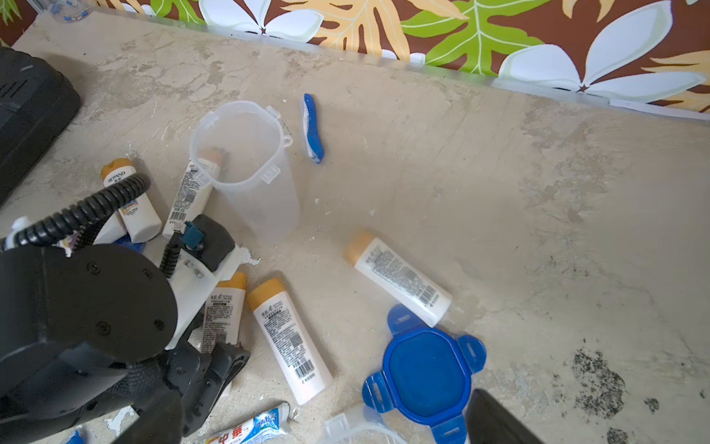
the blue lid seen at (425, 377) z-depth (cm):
31.1
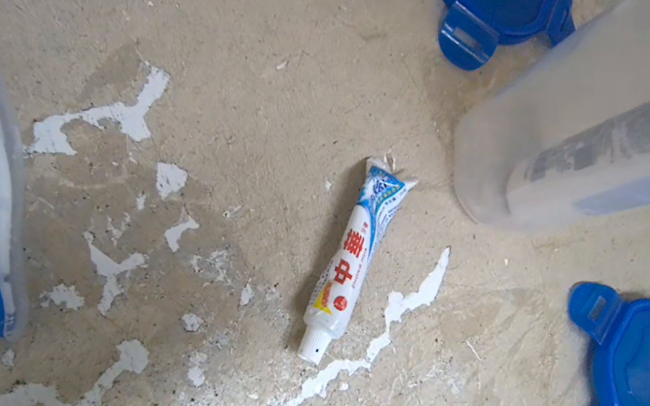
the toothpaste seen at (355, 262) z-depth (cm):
21.9
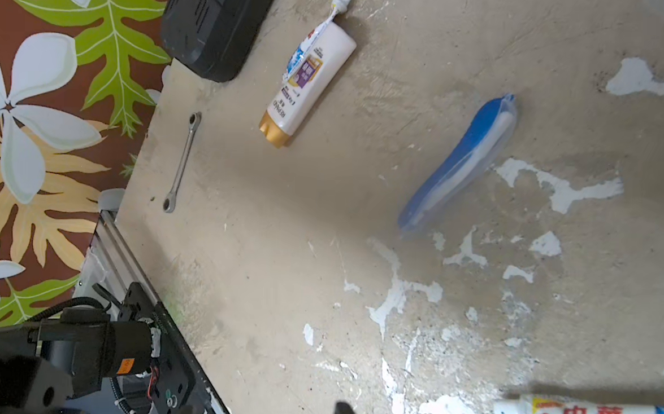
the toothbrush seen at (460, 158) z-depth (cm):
28.2
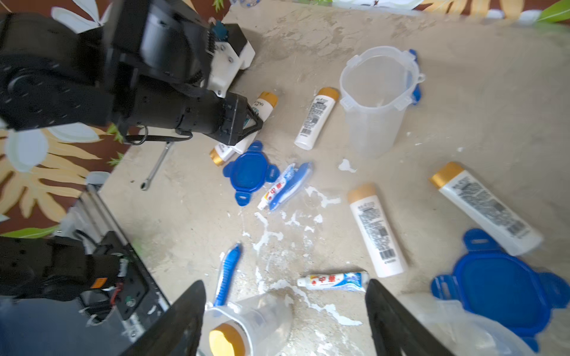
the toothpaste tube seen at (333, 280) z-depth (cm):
28.5
